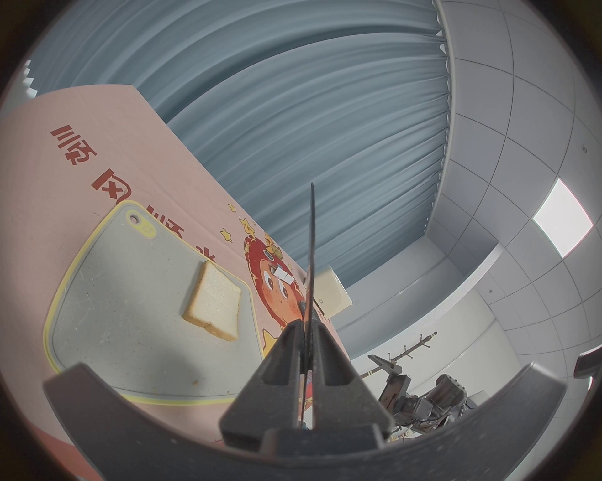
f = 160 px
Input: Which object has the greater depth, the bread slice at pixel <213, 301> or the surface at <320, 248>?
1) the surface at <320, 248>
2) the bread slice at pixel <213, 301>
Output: 1
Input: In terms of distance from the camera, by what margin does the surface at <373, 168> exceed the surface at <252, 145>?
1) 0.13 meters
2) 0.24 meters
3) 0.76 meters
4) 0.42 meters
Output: 4
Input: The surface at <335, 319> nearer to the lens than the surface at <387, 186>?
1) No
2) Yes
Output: 1
